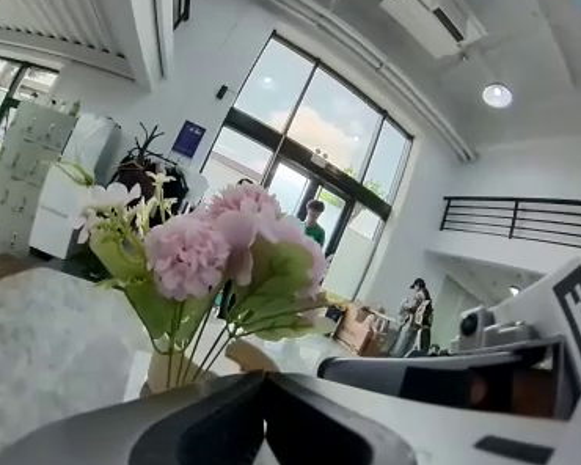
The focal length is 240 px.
Input: Which has the lower depth value, point (129, 157) or the pink flowers located at (230, 244)?
Output: The pink flowers located at (230, 244)
Input: Which has the lower depth value, point (405, 159) or point (247, 145)?
Output: Point (247, 145)
Input: Which has the lower depth value, point (453, 175) or point (361, 91)?
Output: Point (361, 91)
Input: Which has the lower depth value, point (148, 128) or point (283, 120)?
Output: Point (148, 128)
Input: Between point (405, 159) and the pink flowers located at (230, 244), what's the distance?
Output: Approx. 5.63m
Input: Next, the distance between point (129, 157) and point (361, 91).
Output: Approx. 4.29m
